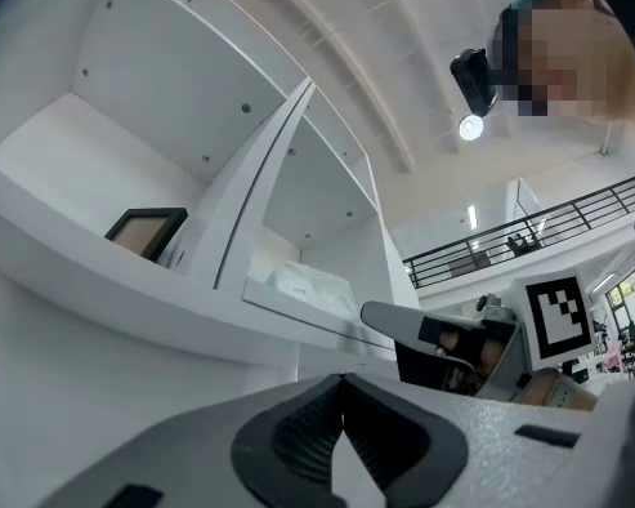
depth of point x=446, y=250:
3568 mm.
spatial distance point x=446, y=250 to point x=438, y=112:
2939 mm.
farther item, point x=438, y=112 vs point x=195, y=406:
Point x=438, y=112.
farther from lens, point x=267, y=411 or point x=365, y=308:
Point x=365, y=308.
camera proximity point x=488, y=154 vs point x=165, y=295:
Point x=165, y=295.
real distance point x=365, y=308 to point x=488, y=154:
5534 mm.
